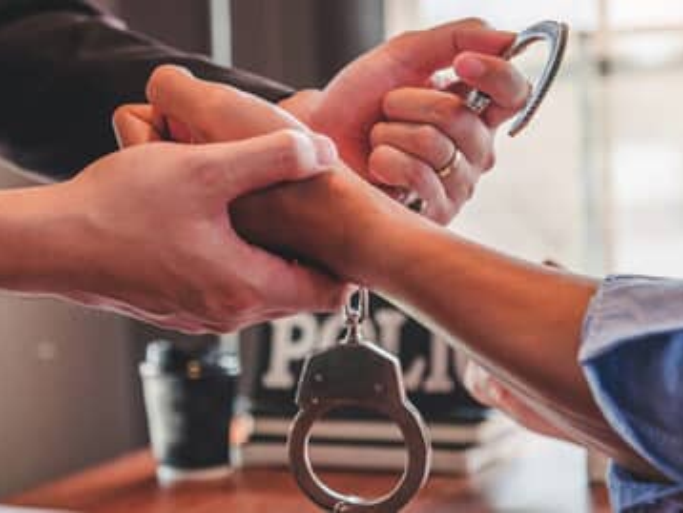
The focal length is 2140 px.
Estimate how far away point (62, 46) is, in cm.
154.7
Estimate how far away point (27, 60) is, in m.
1.54
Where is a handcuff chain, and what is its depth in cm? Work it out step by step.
Pixel: (355, 313)
Opposite edges: (350, 342), (363, 287)
Apparent span = √((363 - 350)² + (342 - 287)²) = 57 px
Physical span ≈ 3.2 cm
Depth = focal length · physical span / apparent span = 2140 · 3.2 / 57 = 120.1 cm
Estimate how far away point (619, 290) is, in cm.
104.3
